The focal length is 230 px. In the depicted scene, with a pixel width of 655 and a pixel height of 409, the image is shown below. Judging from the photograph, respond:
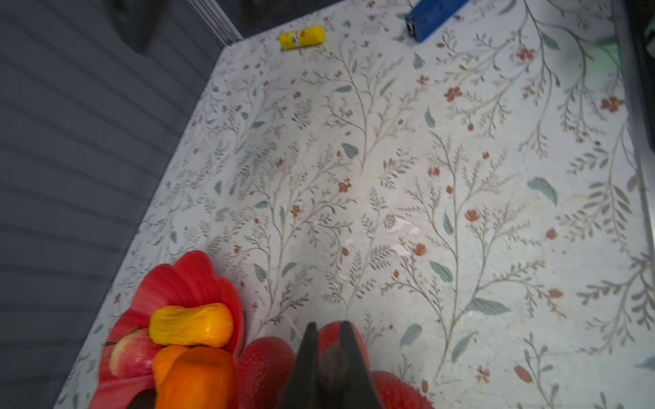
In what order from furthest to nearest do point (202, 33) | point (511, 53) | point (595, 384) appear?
1. point (202, 33)
2. point (511, 53)
3. point (595, 384)

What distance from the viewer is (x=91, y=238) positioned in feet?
1.506

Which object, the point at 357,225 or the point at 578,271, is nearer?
the point at 578,271

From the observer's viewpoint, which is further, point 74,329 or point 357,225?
point 74,329

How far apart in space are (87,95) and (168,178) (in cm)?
19.1

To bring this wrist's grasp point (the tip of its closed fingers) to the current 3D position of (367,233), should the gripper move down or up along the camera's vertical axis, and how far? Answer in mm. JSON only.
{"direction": "up", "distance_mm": 20}

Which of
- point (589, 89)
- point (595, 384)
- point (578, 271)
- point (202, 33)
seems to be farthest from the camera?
point (202, 33)

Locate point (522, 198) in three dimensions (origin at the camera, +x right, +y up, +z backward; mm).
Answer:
(176, 5, -207)

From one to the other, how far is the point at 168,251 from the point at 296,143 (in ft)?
0.959

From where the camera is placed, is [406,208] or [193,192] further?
[193,192]

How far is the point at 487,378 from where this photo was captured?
0.176 metres

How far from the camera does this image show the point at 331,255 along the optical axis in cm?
27.0

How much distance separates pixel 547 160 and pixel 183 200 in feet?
1.769

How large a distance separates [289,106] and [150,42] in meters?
0.306

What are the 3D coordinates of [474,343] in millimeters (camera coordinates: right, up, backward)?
(119, -105, -187)

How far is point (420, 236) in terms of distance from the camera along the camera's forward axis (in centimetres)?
23.4

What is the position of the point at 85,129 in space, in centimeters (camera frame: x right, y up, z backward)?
(-46.3, 13.5, -43.8)

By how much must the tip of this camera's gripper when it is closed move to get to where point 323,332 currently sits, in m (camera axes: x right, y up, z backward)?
(-0.002, -0.027, -0.055)

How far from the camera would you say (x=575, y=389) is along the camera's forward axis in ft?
0.511

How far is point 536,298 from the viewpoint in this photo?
7.09 inches

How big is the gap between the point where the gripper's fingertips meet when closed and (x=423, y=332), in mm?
150

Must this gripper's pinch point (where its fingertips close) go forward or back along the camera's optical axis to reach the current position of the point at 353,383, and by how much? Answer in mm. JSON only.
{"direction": "back", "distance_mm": 29}

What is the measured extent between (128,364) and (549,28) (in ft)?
1.989

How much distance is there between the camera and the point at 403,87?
1.016ft

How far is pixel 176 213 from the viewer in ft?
1.454

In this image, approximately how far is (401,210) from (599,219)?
0.495ft

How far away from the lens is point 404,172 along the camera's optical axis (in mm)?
266
